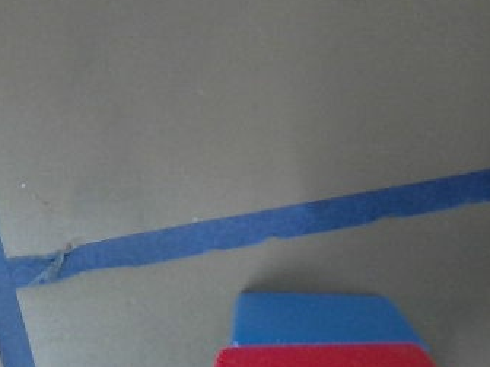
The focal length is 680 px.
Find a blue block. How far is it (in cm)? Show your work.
Location: (267, 319)
Opposite edges: (234, 319), (406, 320)
Apparent span = sqrt((406 - 234)**2 + (320 - 319)**2) = 172 px
Real span ~ 4.9 cm
Distance = focal length * real span / apparent span = 680 * 4.9 / 172 = 19.4 cm
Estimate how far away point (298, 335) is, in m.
0.17
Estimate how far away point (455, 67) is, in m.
0.20
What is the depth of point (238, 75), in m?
0.20
